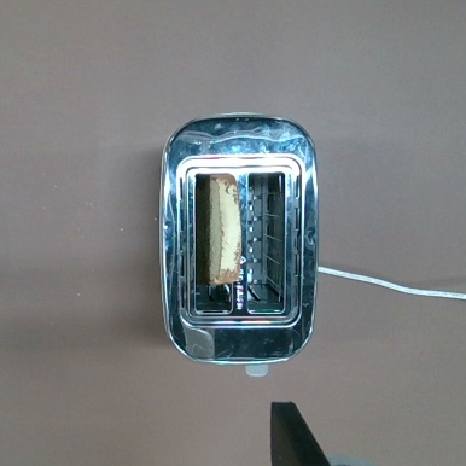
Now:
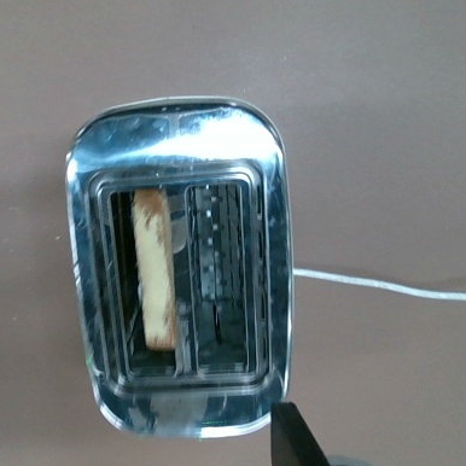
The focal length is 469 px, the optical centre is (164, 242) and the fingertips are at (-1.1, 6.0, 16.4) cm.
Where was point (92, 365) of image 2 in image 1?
[168, 301]
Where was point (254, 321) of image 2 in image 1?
[290, 273]
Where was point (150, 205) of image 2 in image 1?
[227, 179]
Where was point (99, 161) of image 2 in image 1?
[189, 151]
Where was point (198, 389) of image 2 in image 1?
[247, 324]
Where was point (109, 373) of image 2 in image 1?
[181, 308]
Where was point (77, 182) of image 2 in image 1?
[172, 165]
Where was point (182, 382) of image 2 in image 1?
[235, 318]
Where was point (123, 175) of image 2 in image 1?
[205, 162]
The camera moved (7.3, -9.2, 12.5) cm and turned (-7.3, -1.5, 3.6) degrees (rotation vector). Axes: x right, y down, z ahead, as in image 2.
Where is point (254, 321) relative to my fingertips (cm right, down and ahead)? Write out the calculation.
Same point in image 1: (290, 273)
Lens distortion: small
Without the rotation = (290, 273) rotated by (7.3, 1.5, -3.6) degrees = (303, 205)
Parallax in y = 205 - 321 = -116 px
Pixels from centre = 205 - 242 = -37 px
Depth = (focal length × move down - pixels from centre × move ahead) / parallax = (469 × (-9.2) - (-37) × 12.5) / (-116) = (-4314.8 - (-462.5)) / (-116) = -3852.3 / (-116) = 33.2 cm
Right of the camera = (x - centre x) × depth / focal length = (254 - 164) × 33.2 / 469 = 6.4 cm
Down from the camera = (y - centre y) × depth / focal length = (321 - 242) × 33.2 / 469 = 5.6 cm
From the fingertips = (right, down, depth) - fingertips = (6.4, 5.6, 33.2) - (-1.1, 6.0, 16.4) = (7.5, -0.4, 16.8) cm
Is that point where the fingertips would close? no
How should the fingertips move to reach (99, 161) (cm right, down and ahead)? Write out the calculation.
Same point in image 1: (189, 151)
Lens distortion: small
Without the rotation = (189, 151) rotated by (7.3, 1.5, -3.6) degrees = (195, 85)
Parallax in x = 195 - 99 = 96 px
Pixels from centre = 195 - 164 = 31 px
Depth = (focal length × move right - pixels from centre × move ahead) / parallax = (469 × 7.3 - 31 × 12.5) / 96 = (3423.7 - 387.5) / 96 = 3036.2 / 96 = 31.6 cm
Right of the camera = (x - centre x) × depth / focal length = (99 - 164) × 31.6 / 469 = -4.4 cm
Down from the camera = (y - centre y) × depth / focal length = (161 - 242) × 31.6 / 469 = -5.5 cm
From the fingertips = (right, down, depth) - fingertips = (-4.4, -5.5, 31.6) - (-1.1, 6.0, 16.4) = (-3.3, -11.5, 15.2) cm
Is that point where the fingertips would close? no
